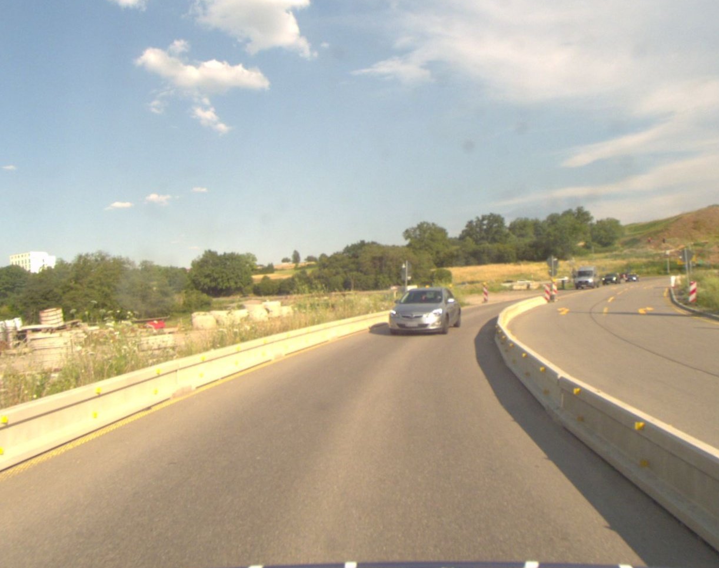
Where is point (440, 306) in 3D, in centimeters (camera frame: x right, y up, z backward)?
(258, -76, -1737)

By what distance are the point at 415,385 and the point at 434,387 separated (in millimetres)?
345

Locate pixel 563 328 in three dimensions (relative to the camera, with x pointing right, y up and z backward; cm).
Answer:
(696, -154, -1849)

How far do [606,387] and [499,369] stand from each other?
191cm

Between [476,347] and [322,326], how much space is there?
200 inches

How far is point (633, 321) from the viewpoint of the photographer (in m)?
20.2

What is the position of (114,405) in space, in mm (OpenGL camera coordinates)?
(-2936, -1447, -6288)

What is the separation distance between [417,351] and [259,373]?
446 centimetres

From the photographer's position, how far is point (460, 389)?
8362 millimetres

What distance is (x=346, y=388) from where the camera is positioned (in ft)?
28.9

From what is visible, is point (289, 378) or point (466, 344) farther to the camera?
point (466, 344)

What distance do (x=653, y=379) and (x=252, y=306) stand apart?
26436 millimetres

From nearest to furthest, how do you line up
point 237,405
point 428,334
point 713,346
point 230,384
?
point 237,405 < point 230,384 < point 713,346 < point 428,334

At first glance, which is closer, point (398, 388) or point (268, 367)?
point (398, 388)

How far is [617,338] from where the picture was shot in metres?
15.2

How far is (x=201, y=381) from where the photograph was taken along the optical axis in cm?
856

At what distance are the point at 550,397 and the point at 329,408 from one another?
2.86 metres

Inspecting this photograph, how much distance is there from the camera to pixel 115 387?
298 inches

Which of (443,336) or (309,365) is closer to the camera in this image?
(309,365)

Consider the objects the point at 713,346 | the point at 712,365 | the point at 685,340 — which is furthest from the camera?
the point at 685,340

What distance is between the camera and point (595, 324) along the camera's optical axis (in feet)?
63.9

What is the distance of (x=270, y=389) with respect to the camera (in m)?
8.72

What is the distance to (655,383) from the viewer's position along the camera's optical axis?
8751 mm
